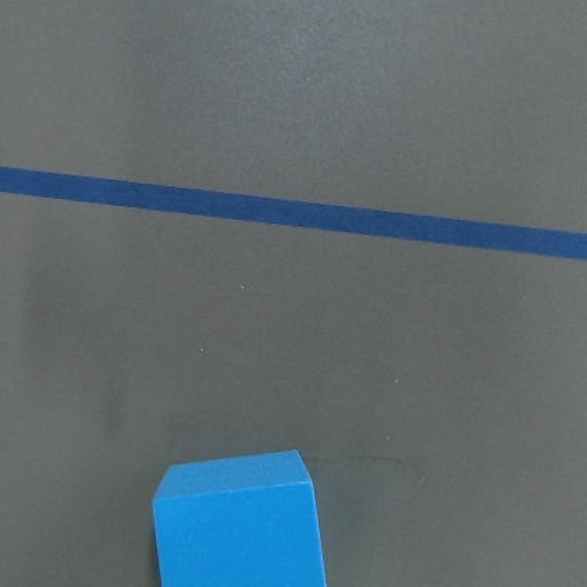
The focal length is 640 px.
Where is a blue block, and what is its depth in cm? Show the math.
Position in the image: (238, 530)
Edge pixels: (160, 562), (320, 543)
Size in the image = √((320 − 160)² + (562 − 543)²) = 161 px
Actual size ≈ 4.9 cm
Distance from the camera = focal length × actual size ÷ size in the image = 640 × 4.9 ÷ 161 = 19.5 cm
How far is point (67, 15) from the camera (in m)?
0.257
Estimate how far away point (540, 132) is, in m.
0.248
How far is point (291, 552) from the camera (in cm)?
19.2
